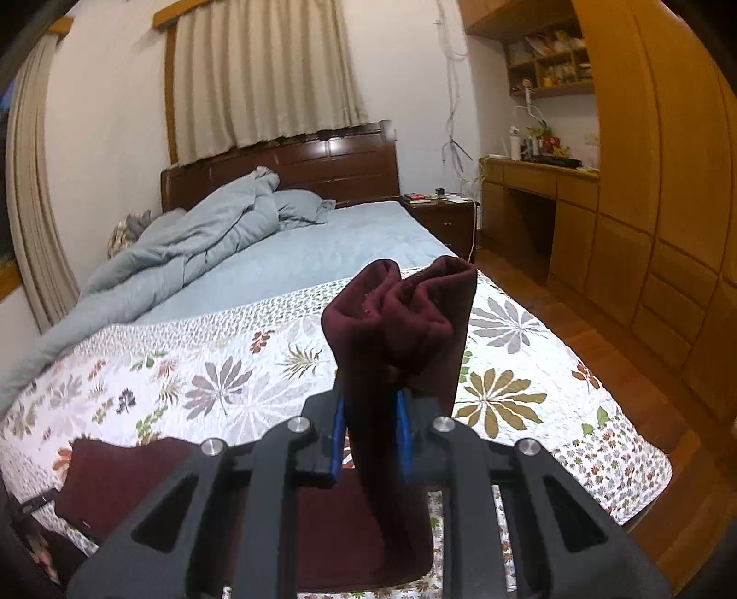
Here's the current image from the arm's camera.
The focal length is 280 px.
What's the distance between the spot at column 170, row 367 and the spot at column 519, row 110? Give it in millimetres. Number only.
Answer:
2813
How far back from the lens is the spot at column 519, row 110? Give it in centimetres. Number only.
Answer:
176.9
